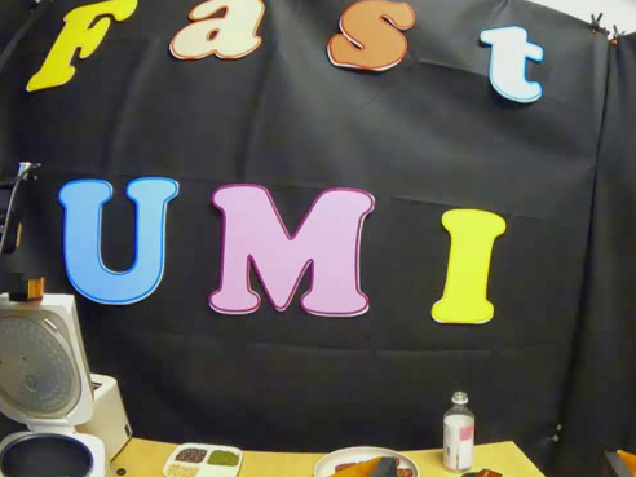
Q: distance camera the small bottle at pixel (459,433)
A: About 646 millimeters.
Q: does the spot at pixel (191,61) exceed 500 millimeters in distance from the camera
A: Yes.
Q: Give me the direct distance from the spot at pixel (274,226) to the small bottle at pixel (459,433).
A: About 602 millimeters.
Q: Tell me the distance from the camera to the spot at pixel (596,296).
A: About 865 millimeters.
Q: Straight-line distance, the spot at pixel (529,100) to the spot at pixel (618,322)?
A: About 714 millimeters.
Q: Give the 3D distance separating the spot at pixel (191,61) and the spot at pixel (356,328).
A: About 834 millimeters.
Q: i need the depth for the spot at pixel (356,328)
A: About 906 millimeters.
